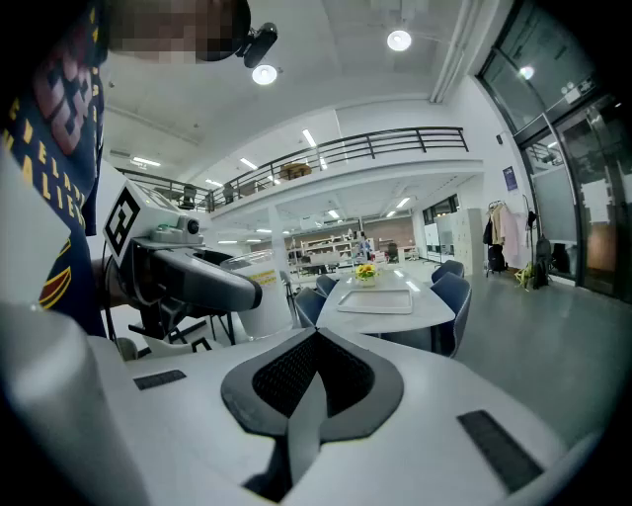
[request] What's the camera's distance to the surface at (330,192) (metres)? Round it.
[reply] 3.3 m
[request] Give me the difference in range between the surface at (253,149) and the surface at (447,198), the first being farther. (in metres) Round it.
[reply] 0.8 m
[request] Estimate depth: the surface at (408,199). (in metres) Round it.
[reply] 4.3 m
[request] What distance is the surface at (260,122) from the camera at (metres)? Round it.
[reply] 3.4 m
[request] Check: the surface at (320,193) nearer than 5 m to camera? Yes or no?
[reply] yes
